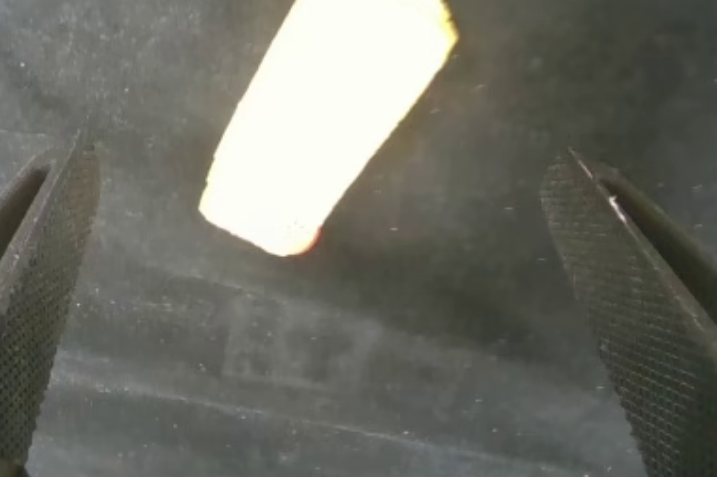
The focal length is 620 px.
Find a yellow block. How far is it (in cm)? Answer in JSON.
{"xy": [365, 38], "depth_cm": 11.6}
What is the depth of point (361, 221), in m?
0.178
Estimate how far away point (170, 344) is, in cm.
21.7
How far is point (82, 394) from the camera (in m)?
0.239
